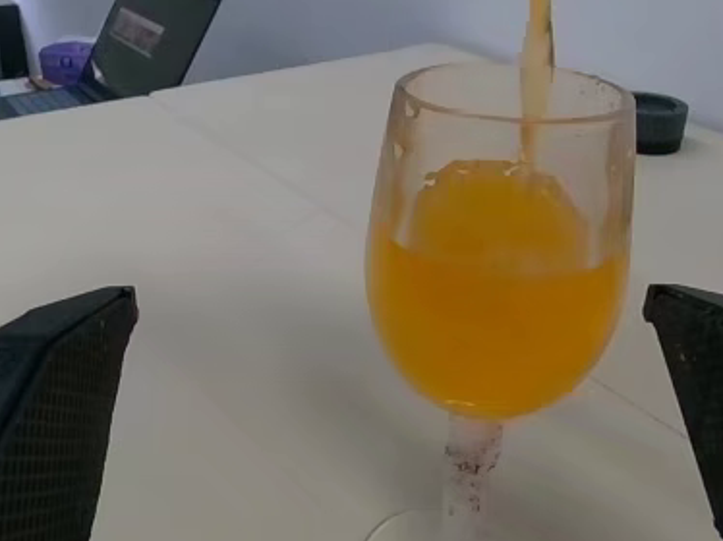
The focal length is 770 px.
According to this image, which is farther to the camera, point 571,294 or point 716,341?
point 571,294

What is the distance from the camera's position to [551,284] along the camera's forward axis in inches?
7.44

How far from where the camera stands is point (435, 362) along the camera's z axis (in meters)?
0.205

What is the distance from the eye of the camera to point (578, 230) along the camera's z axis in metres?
0.188

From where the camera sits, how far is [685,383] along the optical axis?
0.098 m

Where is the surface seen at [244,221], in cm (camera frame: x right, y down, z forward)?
(-7.9, -3.3, 51.1)

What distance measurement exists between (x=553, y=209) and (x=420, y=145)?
3.5 centimetres

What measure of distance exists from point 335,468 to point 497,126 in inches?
7.25

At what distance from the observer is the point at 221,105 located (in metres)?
0.734

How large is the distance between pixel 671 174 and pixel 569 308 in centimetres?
46.5

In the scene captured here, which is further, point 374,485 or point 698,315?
point 374,485

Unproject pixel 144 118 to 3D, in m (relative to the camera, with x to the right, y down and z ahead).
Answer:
(-0.203, -0.142, 0.695)

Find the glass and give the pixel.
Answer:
(499,279)

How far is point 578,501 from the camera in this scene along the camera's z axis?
0.304 m

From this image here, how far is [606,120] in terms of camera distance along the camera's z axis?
18.4 cm

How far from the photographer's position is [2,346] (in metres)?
0.075

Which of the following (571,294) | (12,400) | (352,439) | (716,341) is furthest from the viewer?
(352,439)

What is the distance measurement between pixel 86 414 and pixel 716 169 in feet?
2.067
